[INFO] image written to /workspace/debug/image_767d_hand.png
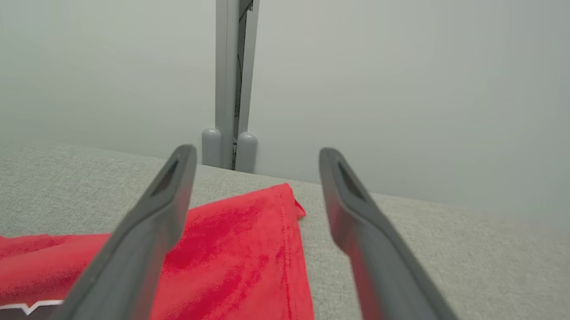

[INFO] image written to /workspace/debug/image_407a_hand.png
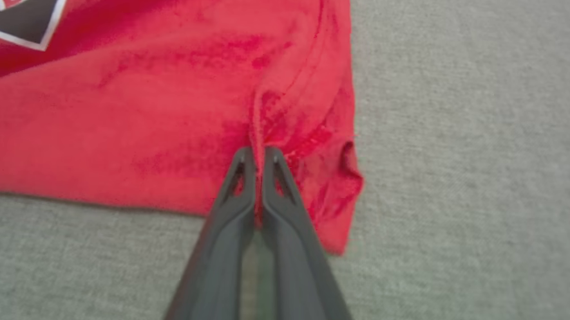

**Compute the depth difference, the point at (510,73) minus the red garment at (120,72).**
0.036 m

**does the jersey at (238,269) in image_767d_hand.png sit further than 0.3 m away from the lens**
No

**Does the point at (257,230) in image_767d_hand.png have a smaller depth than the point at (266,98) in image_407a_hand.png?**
No

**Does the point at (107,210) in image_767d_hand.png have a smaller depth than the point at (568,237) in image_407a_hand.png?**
No

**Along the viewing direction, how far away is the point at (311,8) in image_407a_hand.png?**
0.148 m

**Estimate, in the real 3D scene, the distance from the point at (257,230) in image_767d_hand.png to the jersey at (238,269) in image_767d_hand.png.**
0.035 m

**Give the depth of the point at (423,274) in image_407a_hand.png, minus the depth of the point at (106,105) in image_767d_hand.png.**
-0.487 m

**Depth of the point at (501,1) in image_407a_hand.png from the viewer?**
0.189 m

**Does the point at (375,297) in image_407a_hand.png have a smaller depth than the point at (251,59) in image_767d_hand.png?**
Yes

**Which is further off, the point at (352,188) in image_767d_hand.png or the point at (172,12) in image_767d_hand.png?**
The point at (172,12) in image_767d_hand.png

